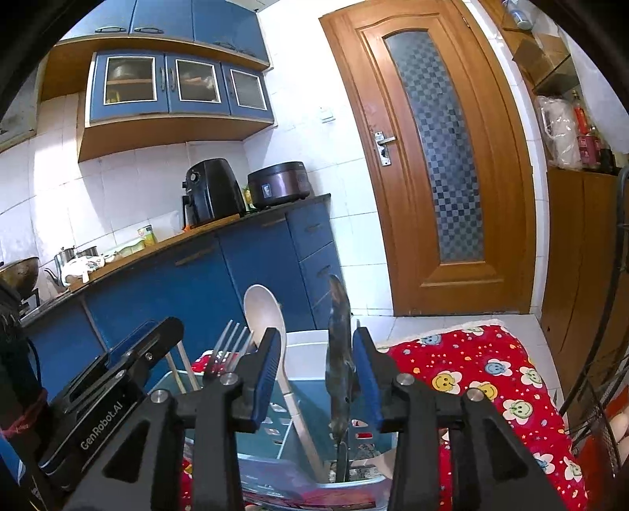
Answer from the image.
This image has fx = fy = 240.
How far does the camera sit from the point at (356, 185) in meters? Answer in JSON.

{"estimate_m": 1.23}

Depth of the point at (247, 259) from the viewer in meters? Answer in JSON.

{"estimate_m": 0.84}

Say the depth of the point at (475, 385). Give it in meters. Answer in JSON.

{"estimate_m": 0.22}

